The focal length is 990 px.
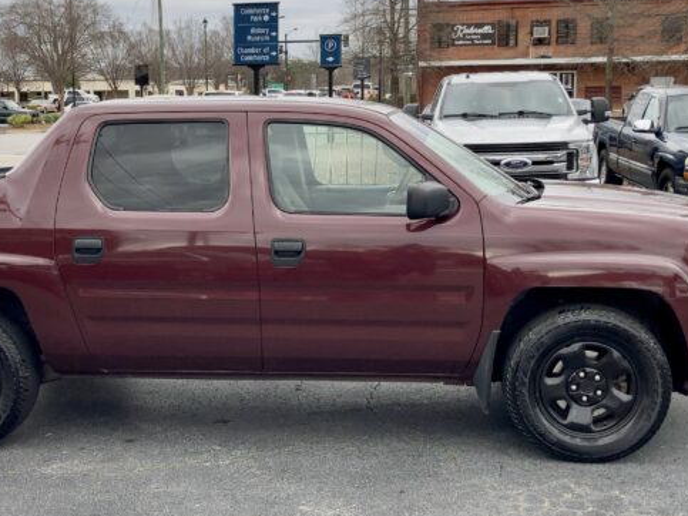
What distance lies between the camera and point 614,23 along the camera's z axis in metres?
41.8

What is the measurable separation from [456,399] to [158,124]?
2395 mm

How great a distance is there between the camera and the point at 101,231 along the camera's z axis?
4668mm

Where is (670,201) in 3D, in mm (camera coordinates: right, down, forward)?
(1667, -289, 5240)

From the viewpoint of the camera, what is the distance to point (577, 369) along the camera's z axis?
186 inches

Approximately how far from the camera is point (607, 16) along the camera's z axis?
42.9 meters

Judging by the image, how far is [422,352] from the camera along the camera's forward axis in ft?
15.6

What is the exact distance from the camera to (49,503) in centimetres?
426

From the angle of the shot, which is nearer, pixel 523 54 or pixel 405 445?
pixel 405 445

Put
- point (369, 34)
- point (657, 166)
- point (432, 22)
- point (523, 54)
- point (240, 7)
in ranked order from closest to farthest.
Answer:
point (657, 166), point (240, 7), point (369, 34), point (432, 22), point (523, 54)

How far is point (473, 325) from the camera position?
4.70 m

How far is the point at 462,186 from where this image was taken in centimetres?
471

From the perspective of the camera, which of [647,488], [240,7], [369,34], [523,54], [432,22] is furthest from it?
[523,54]

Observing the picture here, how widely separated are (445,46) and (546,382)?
57503 millimetres

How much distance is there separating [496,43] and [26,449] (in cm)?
6071

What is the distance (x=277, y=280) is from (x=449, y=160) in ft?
3.40

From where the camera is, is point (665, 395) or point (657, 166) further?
point (657, 166)

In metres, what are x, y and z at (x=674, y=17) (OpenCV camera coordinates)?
(6.87, -5.01, 21.32)

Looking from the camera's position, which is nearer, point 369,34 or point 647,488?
point 647,488

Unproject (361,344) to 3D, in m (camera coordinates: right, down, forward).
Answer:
(0.08, 0.41, 4.74)

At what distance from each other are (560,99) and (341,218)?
9.06 metres

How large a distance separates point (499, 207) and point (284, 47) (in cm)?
7637

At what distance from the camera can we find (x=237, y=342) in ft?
15.6
